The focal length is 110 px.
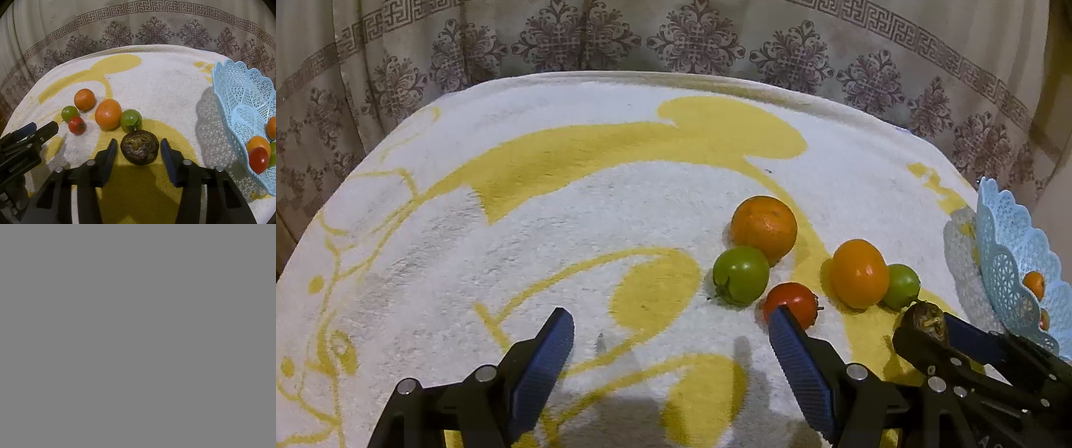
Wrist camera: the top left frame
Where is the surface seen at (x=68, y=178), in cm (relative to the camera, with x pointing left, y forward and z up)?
(5.2, 6.0, -4.9)

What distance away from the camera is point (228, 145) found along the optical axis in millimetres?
100

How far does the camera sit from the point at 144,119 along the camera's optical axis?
0.498 feet

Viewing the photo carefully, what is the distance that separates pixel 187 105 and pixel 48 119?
26.4cm

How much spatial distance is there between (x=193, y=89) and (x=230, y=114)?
7.6 cm

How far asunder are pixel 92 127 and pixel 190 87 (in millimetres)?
172

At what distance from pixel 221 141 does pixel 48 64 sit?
2.391 feet

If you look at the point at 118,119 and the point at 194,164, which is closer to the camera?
the point at 194,164

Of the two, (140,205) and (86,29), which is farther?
(86,29)

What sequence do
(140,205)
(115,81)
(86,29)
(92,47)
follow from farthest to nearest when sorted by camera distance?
1. (92,47)
2. (86,29)
3. (115,81)
4. (140,205)

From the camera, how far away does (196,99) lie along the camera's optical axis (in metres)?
0.156

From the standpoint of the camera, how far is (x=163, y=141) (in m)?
0.112

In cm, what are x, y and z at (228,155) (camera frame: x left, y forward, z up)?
(-10.6, 9.2, -5.1)

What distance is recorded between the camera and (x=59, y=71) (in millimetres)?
325

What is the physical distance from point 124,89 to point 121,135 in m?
0.092

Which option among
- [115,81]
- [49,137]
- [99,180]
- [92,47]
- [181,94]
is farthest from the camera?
[92,47]

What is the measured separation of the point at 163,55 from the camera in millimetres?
275

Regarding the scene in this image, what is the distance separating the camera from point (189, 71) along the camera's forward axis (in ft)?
0.659

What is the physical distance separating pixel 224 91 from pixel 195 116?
0.062 meters

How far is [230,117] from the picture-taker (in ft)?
0.395

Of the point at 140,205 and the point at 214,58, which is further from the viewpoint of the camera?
the point at 214,58

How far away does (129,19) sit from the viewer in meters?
0.304

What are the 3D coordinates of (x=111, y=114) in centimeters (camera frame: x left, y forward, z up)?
(3.3, 13.6, -0.3)
